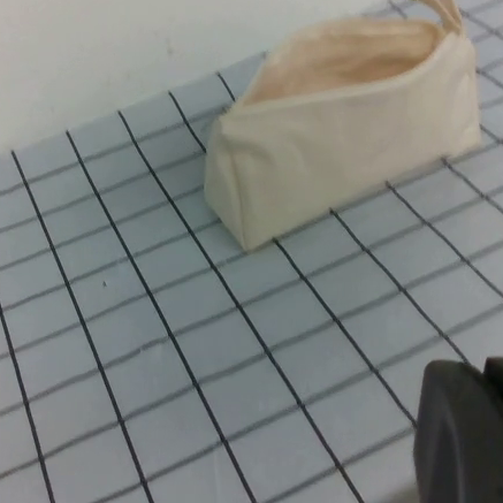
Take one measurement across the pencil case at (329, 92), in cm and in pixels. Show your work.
True size ≈ 18.6 cm
Opposite edges: (207, 148), (464, 31)
Size in the image = √((464 − 207)² + (148 − 31)²) = 282 px
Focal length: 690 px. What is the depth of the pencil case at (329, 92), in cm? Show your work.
Distance = focal length × true size ÷ size in the image = 690 × 18.6 ÷ 282 = 45.5 cm
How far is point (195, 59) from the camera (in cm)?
62.7
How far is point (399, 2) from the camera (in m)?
0.688
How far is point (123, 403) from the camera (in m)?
0.418
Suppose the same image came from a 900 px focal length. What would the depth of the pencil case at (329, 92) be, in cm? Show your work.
Distance = focal length × true size ÷ size in the image = 900 × 18.6 ÷ 282 = 59.4 cm
